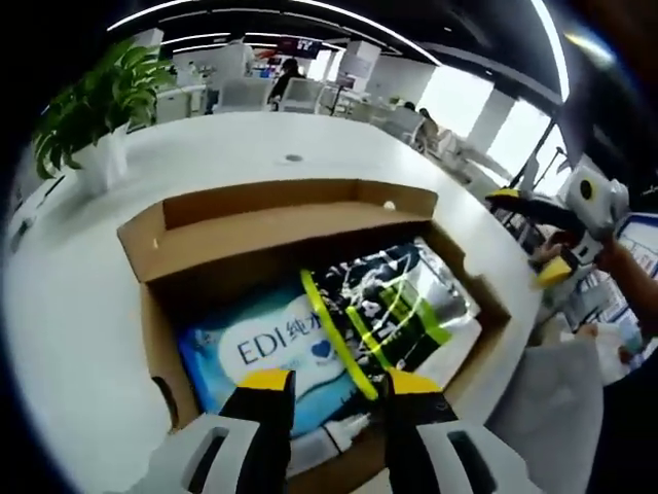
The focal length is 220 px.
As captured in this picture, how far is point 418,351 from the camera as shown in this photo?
0.159 meters

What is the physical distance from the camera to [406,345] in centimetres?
16.2

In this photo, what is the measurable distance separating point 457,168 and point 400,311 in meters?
4.640

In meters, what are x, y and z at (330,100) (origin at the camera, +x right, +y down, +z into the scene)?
(-0.185, -3.291, 3.292)

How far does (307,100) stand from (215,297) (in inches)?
101.77

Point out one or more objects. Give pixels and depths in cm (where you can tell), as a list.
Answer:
- potted plant [98,113]
- brown shoe box [276,231]: 18.7 cm
- blue-and-white soft pack [269,350]: 14.9 cm

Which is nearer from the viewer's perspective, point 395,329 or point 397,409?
point 397,409

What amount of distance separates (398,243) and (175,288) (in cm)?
21.7

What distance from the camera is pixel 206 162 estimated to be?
0.362 m

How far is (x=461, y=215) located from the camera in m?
0.535

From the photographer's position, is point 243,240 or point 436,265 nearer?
point 243,240

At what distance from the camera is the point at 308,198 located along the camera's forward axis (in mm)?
310

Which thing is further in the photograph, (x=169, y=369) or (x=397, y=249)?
(x=397, y=249)

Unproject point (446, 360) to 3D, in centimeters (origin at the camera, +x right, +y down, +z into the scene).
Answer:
(8.8, 7.5, 15.4)

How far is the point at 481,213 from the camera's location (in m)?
0.632

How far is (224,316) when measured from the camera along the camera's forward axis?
0.156 metres

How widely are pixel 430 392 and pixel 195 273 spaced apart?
150 mm

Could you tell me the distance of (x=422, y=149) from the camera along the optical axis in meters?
3.239
